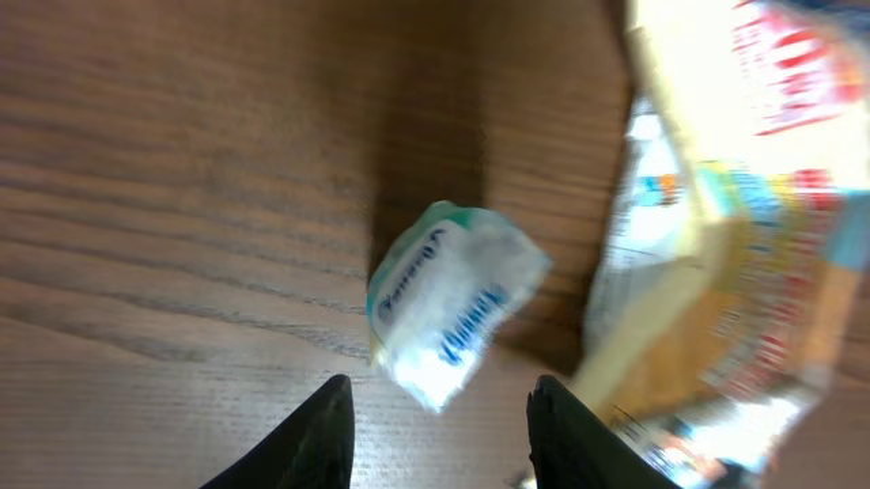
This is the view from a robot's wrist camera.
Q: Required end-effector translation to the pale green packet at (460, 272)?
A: 1cm right, 1cm up, 3cm forward
